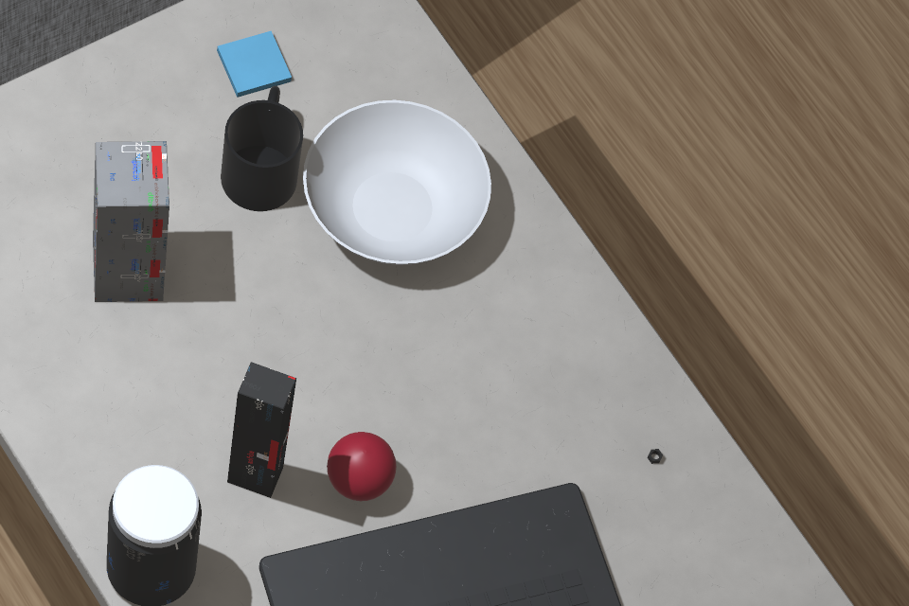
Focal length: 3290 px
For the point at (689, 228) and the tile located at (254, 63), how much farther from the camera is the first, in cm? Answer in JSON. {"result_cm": 88}
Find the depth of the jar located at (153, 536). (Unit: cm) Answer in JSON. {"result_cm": 298}
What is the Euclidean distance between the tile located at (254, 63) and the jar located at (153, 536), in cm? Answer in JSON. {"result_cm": 62}
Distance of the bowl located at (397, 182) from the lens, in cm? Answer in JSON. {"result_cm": 335}
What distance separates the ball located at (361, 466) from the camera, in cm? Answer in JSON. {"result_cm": 313}
